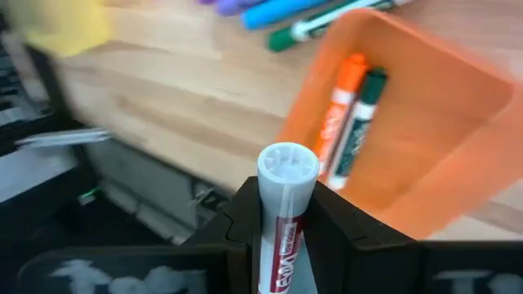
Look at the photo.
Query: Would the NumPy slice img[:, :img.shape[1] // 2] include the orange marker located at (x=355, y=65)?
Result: no
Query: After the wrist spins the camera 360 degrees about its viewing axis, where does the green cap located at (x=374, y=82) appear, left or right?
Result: right
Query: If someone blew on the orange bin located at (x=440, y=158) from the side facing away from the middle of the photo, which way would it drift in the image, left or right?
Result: left
